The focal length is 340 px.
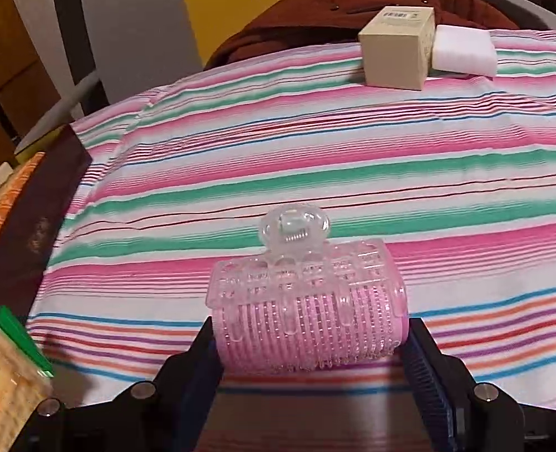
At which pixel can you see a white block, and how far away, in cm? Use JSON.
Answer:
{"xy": [465, 51], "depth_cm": 23.2}

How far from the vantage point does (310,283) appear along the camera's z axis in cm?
10.6

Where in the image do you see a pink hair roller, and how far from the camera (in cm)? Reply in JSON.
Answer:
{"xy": [309, 315], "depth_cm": 9.9}

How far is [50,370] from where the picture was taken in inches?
5.23

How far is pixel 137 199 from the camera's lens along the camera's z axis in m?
0.237

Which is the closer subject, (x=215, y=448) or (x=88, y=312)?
(x=215, y=448)

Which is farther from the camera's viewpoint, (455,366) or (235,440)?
(235,440)

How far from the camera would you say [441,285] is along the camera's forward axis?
0.130m

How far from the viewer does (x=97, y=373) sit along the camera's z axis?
5.62 inches

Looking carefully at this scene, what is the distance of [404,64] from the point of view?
9.28 inches

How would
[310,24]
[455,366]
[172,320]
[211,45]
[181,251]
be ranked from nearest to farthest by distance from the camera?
[455,366]
[172,320]
[181,251]
[310,24]
[211,45]

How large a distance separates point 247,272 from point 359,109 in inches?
7.07

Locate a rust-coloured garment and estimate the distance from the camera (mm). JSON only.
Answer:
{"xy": [354, 4], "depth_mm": 347}

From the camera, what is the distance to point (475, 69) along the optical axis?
0.763ft

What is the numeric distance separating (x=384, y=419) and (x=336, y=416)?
17 mm

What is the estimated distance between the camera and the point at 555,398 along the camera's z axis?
0.080 m

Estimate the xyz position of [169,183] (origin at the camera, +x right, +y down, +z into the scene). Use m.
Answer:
(-0.079, -0.031, 0.239)

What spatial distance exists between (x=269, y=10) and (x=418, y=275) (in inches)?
17.91

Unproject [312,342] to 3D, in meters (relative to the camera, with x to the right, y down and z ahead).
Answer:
(0.010, 0.034, 0.098)

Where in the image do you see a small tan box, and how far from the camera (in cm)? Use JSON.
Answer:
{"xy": [398, 48], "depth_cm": 22.8}

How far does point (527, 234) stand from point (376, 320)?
0.098 metres

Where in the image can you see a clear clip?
[295,232]
